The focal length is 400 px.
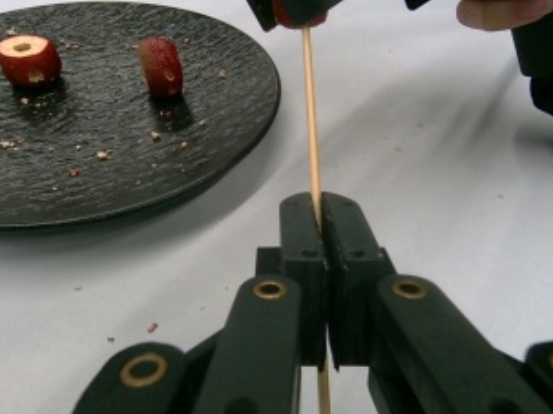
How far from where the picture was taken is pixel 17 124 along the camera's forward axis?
0.198 m

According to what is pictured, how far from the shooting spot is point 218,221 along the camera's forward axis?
179 mm

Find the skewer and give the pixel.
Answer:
[309, 113]

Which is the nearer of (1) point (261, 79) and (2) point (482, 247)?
(2) point (482, 247)

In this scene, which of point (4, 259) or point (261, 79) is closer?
point (4, 259)

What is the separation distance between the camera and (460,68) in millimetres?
296

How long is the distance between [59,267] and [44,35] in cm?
17.7

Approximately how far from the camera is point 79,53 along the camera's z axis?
0.249m

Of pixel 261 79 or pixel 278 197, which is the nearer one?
pixel 278 197

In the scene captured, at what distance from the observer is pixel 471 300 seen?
0.523ft

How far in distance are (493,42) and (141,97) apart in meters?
0.291

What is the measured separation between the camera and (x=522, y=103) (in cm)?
26.7

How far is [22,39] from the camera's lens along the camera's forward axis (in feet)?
0.723

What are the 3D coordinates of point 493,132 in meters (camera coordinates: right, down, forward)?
(0.133, -0.046, 0.242)

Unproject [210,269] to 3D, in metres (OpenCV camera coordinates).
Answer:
(-0.027, 0.025, 0.162)

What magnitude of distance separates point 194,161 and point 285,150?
2.27 inches

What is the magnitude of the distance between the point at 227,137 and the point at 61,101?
0.101 metres

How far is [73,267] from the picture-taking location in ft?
0.516
